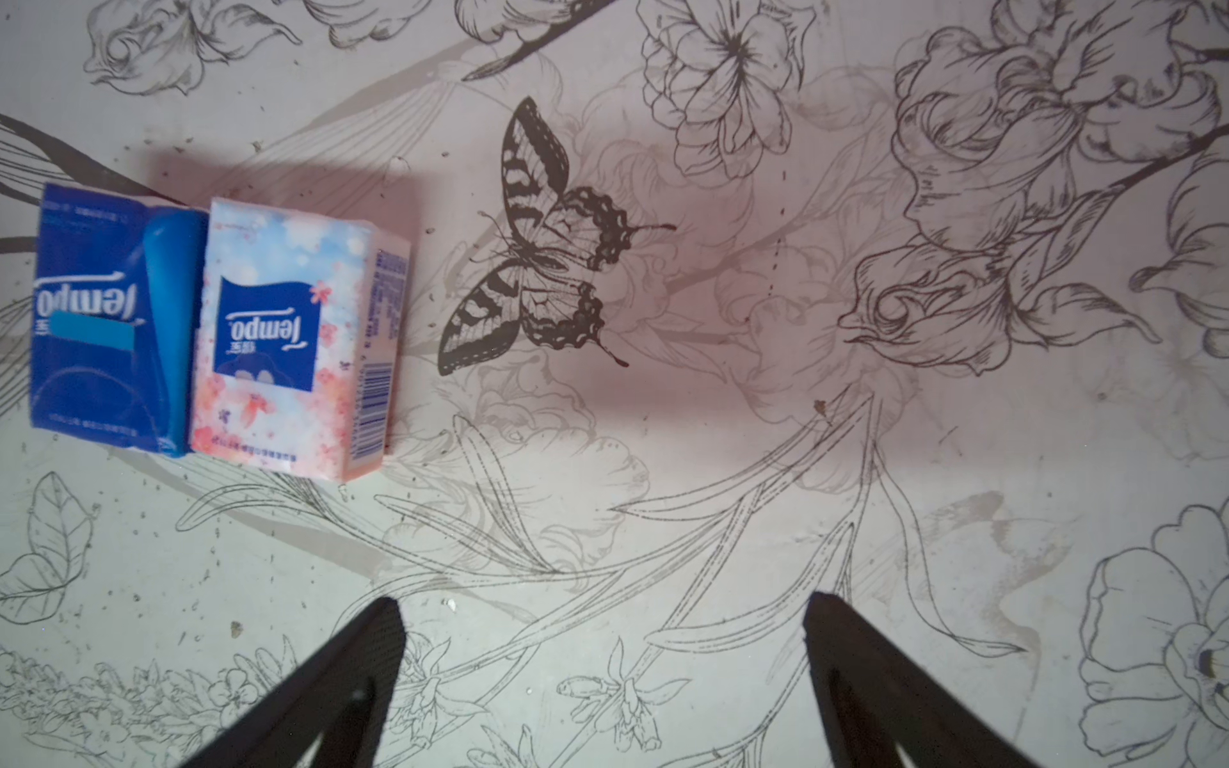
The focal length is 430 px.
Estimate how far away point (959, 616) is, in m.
0.143
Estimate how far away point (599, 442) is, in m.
0.150
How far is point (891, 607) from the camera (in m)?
0.144
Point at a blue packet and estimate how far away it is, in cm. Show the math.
Location: (121, 249)
Edges: (104, 443), (125, 197)
Size in pixels = √((125 - 104)² + (443 - 197)²) = 247 px
Real size ≈ 7.2 cm
Depth = focal length · real size / size in pixels = 430 · 7.2 / 247 = 12.5 cm
